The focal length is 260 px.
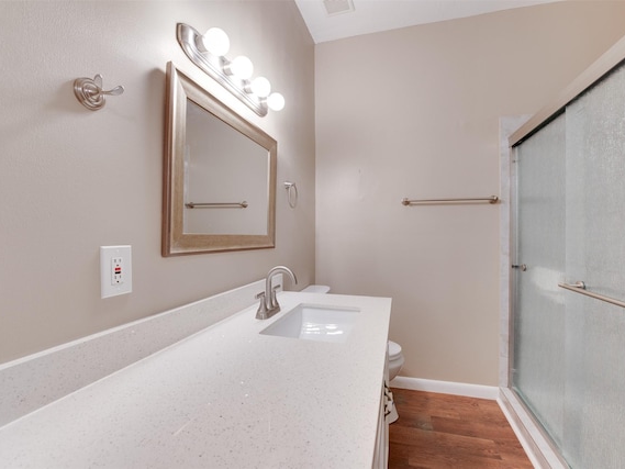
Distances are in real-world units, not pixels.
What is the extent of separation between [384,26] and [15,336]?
2.39 meters

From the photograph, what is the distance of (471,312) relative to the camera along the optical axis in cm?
171

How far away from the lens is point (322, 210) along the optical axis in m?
2.03

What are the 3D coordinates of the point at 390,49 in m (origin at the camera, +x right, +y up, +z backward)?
(0.57, 1.33, -1.88)

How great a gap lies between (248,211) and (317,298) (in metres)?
0.53

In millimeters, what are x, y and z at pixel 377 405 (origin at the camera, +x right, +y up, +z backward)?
(123, -320, -489)

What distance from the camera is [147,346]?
27.4 inches

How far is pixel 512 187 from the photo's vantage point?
1629mm

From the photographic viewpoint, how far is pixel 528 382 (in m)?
1.47

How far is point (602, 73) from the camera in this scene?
919 mm

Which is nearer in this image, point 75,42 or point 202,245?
point 75,42

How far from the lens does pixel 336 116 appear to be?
2.01 meters

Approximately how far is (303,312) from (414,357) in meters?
1.09

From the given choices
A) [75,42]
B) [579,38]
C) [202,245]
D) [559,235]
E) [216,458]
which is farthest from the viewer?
[579,38]

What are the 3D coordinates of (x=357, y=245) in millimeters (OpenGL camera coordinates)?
(342, -81, -1946)

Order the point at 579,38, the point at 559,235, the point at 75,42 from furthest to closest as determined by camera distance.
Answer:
the point at 579,38 > the point at 559,235 > the point at 75,42

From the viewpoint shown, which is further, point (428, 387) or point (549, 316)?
point (428, 387)

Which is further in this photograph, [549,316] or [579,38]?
[579,38]

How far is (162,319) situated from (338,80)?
6.52ft

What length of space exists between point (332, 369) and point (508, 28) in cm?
232

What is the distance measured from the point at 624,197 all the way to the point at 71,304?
160 centimetres

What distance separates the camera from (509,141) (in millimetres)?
1627

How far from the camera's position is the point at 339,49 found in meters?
2.00
